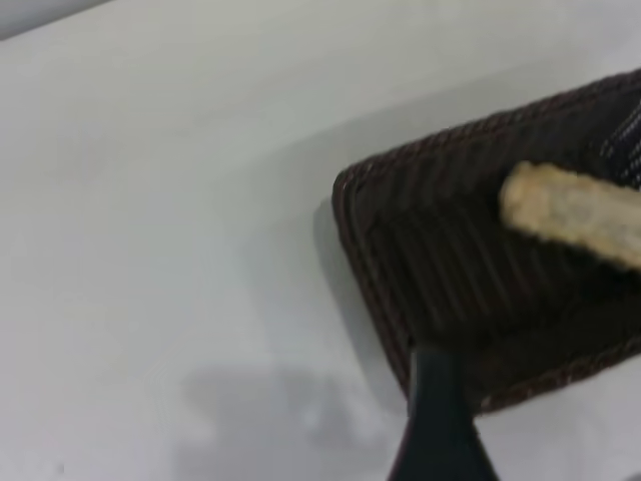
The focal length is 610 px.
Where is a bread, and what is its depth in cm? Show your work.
Pixel: (576, 210)
Opposite edges: (566, 243), (589, 176)
Span in the image = sqrt((589 - 566)**2 + (243 - 176)**2) = 71 px
True span ~ 5.8 cm
Distance = focal length * true span / span in the image = 610 * 5.8 / 71 = 49.8 cm
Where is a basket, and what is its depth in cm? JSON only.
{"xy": [401, 251], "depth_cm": 52.6}
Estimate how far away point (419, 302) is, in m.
0.518
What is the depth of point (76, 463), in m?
0.482
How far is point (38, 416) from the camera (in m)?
0.487
